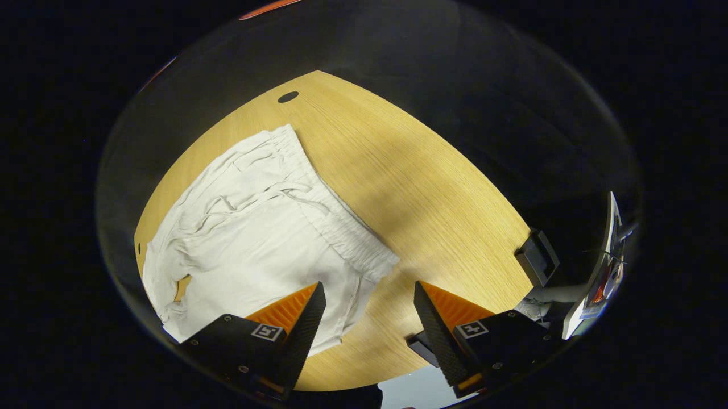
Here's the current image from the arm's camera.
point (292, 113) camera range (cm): 30
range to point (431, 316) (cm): 9
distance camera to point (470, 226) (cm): 20
